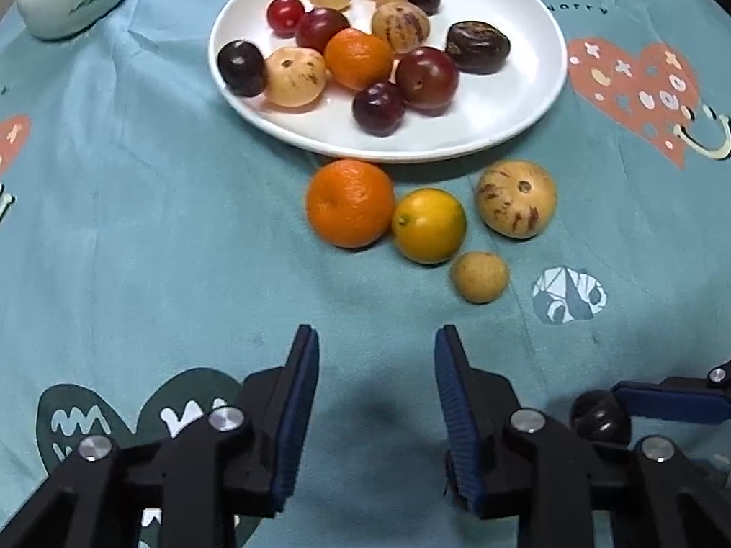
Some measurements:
Which half, top or bottom, does the large dark purple fruit @ <239, 60> occupy after the frame is given a three-quarter turn anticlockwise? Answer in JSON.
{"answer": "top"}
Is a left pan the correct fix for the small tan fruit @ <516, 194> being off-centre? Answer in JSON.
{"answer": "no"}
Which image half, right or left, should the arm drop a lid in so it shares a side with the large dark purple fruit @ <239, 60>? Answer in JSON.
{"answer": "left"}
